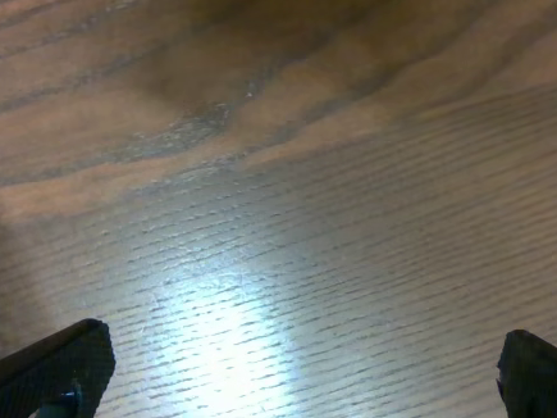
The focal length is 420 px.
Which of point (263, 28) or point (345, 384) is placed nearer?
point (263, 28)

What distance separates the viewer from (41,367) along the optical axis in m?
0.078

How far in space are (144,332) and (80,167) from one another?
76 mm

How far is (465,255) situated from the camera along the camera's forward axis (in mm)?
178

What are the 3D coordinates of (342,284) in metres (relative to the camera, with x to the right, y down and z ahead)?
(0.029, 0.033, 0.182)

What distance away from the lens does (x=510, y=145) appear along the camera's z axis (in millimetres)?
167

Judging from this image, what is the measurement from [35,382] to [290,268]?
11.6 centimetres

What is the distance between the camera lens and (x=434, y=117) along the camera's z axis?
16.5cm

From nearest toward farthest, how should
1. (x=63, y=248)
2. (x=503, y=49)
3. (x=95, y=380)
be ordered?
(x=95, y=380), (x=503, y=49), (x=63, y=248)

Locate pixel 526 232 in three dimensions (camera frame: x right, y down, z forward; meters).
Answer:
(0.109, 0.010, 0.175)

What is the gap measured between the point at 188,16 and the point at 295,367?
15.5 centimetres

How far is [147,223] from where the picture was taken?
0.177 m

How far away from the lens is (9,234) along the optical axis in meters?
0.179

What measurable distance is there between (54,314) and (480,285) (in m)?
0.189

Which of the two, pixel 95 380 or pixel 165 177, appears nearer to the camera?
pixel 95 380

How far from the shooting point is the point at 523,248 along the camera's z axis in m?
0.177

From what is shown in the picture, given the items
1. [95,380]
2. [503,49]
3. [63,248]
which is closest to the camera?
[95,380]

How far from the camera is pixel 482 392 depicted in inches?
7.61

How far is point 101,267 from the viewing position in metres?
0.182

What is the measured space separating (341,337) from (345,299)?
0.74 inches

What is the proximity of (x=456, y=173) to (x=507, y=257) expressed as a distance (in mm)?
46

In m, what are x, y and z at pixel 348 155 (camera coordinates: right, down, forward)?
(0.029, -0.022, 0.169)

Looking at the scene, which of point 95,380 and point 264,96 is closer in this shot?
point 95,380
